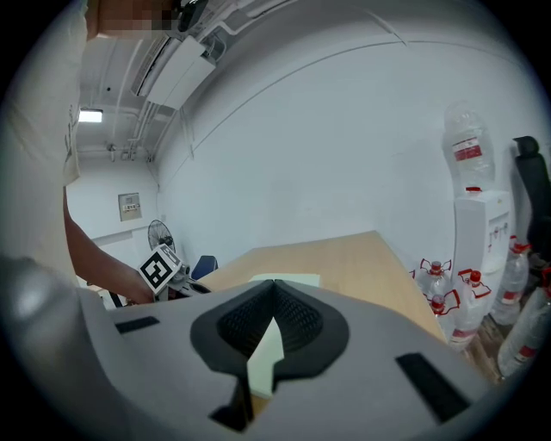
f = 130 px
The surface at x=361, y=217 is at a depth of 0.749m.
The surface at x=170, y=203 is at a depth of 2.053m.
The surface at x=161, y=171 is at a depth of 2.134m.
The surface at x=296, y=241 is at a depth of 0.988m.
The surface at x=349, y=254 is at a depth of 0.539m.
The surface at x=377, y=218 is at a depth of 0.700m.
